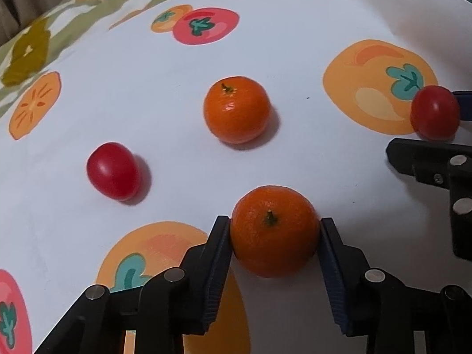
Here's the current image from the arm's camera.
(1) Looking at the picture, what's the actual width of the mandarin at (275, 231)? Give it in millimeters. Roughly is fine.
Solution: 35
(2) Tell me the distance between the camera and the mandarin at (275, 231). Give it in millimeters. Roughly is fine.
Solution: 98
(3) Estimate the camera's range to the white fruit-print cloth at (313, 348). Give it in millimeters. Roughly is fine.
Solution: 99
